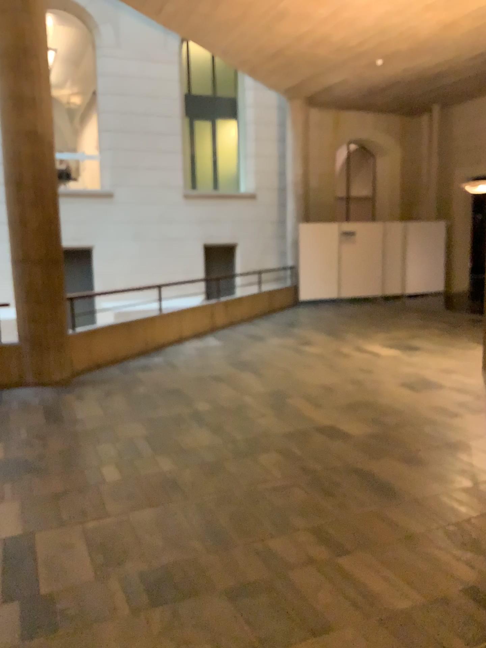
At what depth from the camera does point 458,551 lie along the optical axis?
8.80ft

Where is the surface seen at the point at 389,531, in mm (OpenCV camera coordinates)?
(767, 1103, 2883)

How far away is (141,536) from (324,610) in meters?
1.07

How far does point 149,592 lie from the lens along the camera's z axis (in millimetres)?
2443

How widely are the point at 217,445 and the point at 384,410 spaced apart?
62.8 inches

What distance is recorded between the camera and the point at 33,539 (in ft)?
9.55

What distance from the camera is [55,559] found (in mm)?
2719

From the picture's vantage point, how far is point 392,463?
12.3ft

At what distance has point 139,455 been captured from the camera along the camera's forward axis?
400 cm

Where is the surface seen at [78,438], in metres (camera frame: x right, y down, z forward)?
(-1.32, 0.92, 4.36)

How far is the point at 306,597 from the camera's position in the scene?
93.7 inches

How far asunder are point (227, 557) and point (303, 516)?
56 cm

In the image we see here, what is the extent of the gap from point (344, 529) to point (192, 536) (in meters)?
0.81

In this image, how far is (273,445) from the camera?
4129mm

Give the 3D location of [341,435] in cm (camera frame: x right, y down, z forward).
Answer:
(77, 89, 429)

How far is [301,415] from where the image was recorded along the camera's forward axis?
4.77 m
